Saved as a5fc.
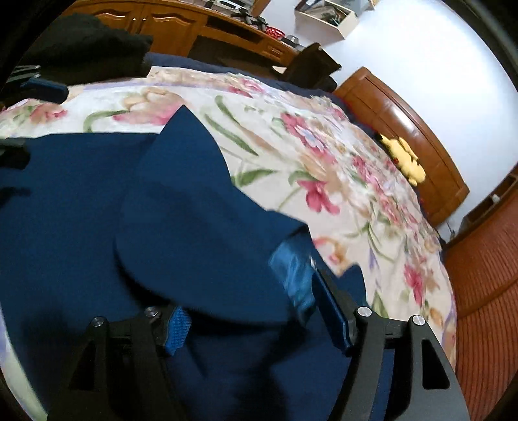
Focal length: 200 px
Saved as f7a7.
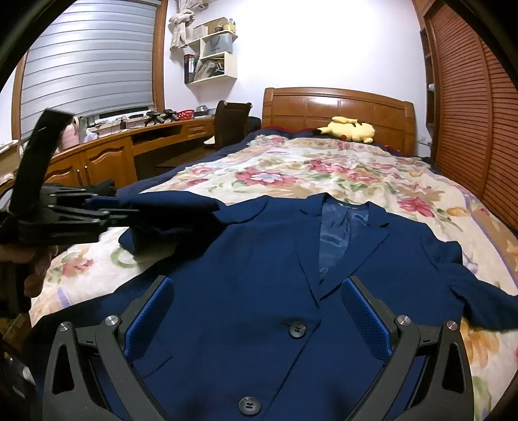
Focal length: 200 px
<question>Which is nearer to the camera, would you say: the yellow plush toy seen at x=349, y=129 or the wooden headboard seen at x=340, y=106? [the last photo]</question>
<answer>the yellow plush toy</answer>
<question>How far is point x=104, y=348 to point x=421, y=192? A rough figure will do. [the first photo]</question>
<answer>1.87 meters</answer>
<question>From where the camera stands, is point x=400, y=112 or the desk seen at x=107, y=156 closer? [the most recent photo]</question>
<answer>the desk seen at x=107, y=156</answer>
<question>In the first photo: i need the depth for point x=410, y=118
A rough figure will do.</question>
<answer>1.16 meters</answer>
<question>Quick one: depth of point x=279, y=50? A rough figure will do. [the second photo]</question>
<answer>1.45 meters</answer>
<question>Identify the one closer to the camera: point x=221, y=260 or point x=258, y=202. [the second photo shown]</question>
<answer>point x=221, y=260</answer>
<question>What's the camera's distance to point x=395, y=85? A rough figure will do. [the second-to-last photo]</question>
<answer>1.12 meters</answer>
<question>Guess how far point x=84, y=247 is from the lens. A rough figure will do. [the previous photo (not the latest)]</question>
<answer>0.10 meters</answer>
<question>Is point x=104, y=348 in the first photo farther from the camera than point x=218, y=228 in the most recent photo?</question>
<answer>no</answer>
